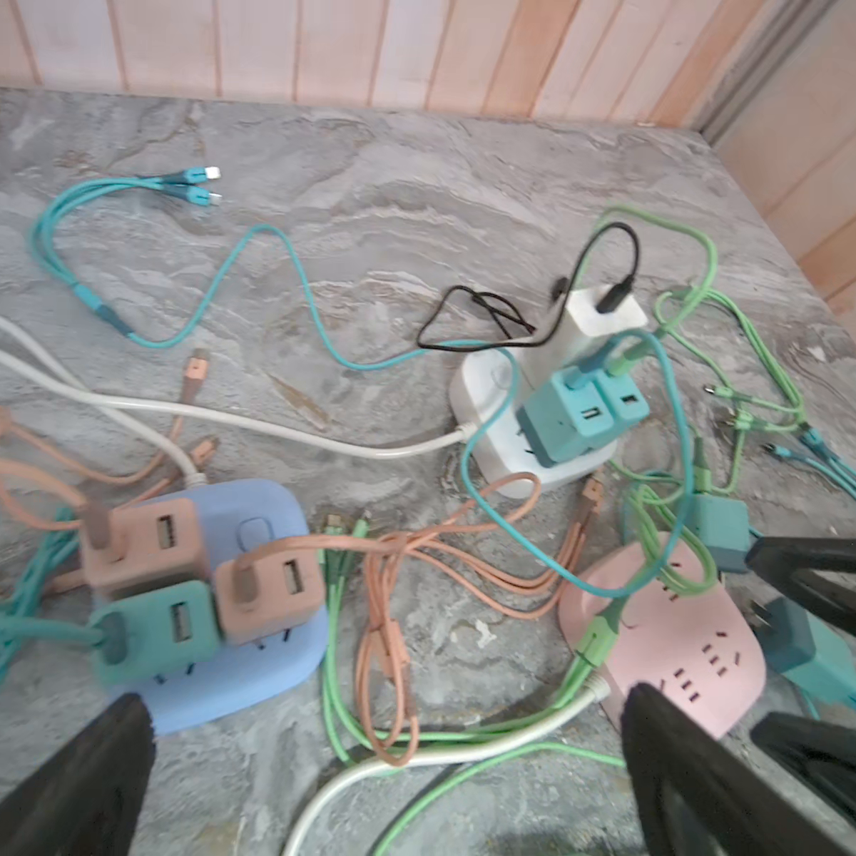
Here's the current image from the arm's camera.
The plug at pixel (267, 593) is located 10.1 centimetres from the end effector's fingertips.
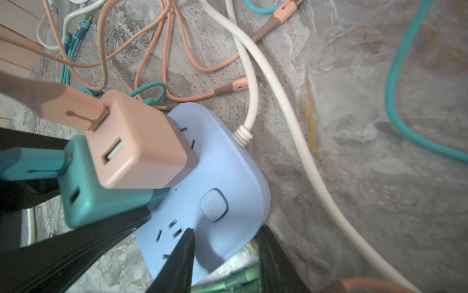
The button is located 1.7 centimetres from the end effector's fingertips.
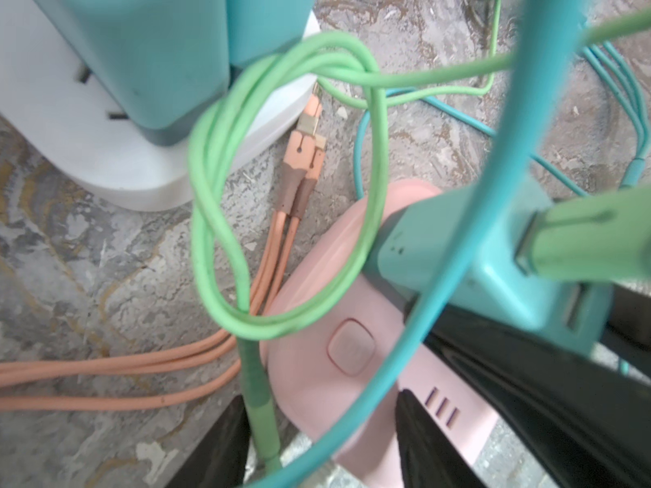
The button is located 2.3 centimetres from the end effector's fingertips.
